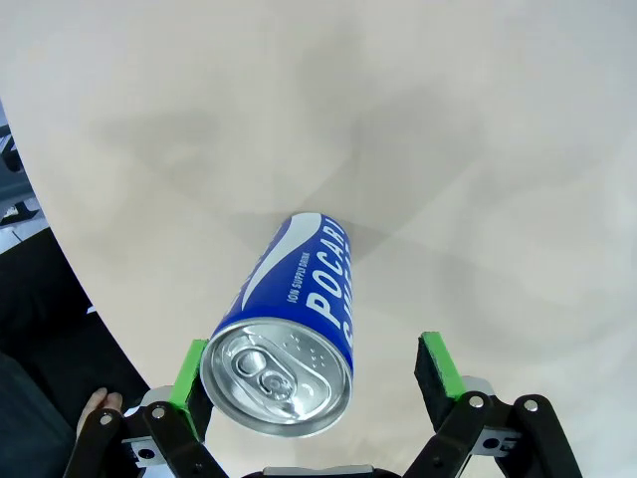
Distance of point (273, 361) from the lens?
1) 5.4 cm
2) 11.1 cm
2)
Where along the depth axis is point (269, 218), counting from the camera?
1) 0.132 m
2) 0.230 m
2)
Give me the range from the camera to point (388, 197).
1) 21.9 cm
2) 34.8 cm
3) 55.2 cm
1)
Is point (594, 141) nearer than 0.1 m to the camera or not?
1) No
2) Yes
1)
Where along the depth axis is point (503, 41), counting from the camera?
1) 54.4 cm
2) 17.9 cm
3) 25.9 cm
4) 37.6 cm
2)
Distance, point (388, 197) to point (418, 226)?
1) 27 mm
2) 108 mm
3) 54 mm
1)
